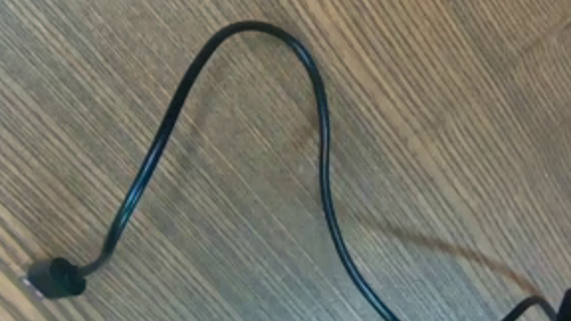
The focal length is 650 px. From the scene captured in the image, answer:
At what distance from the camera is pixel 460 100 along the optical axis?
0.25 m

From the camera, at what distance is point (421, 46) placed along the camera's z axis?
0.24m

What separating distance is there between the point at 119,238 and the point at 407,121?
0.11m

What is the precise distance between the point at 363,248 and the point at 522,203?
7.0 cm

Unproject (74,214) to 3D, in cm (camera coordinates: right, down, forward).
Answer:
(-7.3, 1.9, 22.3)

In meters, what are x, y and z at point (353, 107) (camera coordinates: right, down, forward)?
(0.025, -0.020, 0.240)

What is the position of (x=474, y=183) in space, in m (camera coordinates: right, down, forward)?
(0.075, 0.008, 0.262)

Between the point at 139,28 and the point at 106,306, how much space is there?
101 millimetres

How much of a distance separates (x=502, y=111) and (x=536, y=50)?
0.03m

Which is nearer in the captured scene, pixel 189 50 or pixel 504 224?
pixel 189 50

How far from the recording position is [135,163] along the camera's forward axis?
224mm

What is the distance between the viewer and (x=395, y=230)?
258mm

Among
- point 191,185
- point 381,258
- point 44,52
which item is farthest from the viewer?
point 381,258

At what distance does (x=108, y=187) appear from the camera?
223mm

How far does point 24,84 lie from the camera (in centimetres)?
20.6

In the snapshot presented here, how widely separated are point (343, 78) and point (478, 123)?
60mm

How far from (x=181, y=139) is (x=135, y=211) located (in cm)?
3.0

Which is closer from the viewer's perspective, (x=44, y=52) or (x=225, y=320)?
(x=44, y=52)

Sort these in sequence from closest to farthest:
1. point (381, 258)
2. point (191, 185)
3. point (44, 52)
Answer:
point (44, 52)
point (191, 185)
point (381, 258)

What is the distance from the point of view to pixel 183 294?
0.795 feet

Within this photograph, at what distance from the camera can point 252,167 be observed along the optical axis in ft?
0.77

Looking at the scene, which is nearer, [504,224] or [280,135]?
[280,135]

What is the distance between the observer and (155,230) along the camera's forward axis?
0.763 feet
